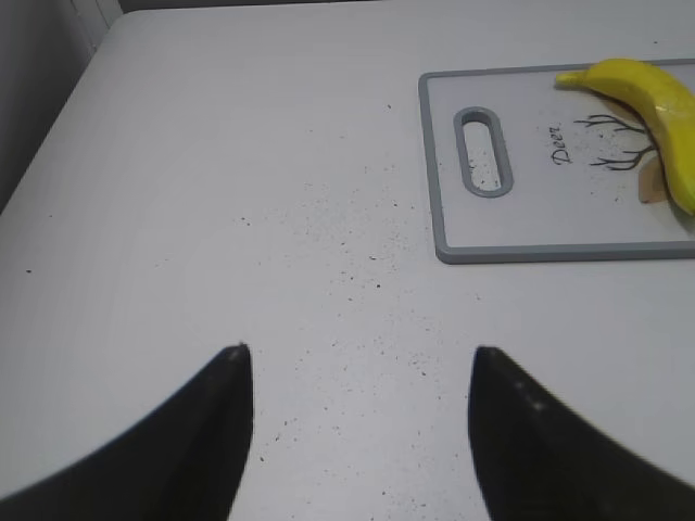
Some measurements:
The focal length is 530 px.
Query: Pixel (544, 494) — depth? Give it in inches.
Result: 3.2 in, roughly.
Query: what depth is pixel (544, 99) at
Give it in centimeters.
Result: Approximately 49.1 cm.
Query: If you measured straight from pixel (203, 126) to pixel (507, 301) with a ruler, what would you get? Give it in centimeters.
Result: My estimate is 32.3 cm.
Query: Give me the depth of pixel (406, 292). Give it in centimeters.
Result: Maybe 38.5 cm.
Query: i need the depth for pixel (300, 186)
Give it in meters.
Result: About 0.456 m from the camera.
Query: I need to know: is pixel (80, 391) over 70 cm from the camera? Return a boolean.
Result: False
